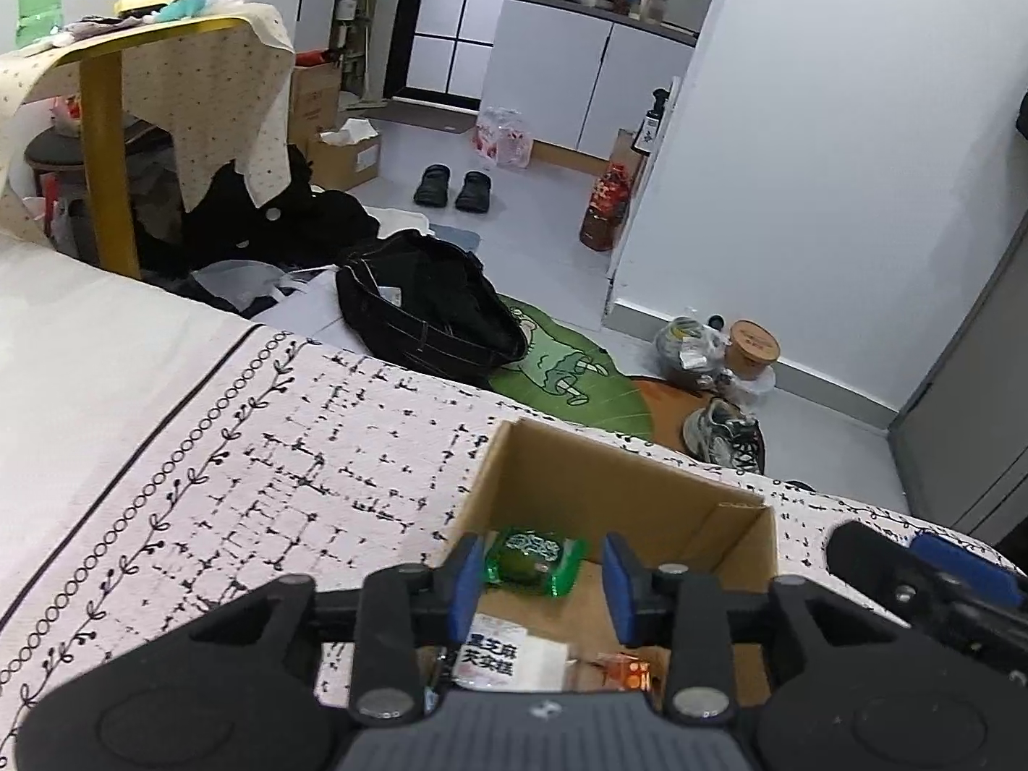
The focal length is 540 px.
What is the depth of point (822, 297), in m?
1.220
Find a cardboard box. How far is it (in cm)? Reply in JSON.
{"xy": [315, 89], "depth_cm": 140.4}
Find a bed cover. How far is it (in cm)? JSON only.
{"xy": [170, 454], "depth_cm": 31.5}
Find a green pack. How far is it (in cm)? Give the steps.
Pixel: (523, 559)
Endpoints: (528, 591), (540, 532)
Size in pixels = √((540 - 528)² + (591 - 532)²) = 60 px
Physical size ≈ 3.4 cm
Depth = focal length · physical size / size in pixels = 540 · 3.4 / 60 = 30.6 cm
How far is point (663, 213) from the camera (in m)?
1.199
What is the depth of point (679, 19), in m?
1.907
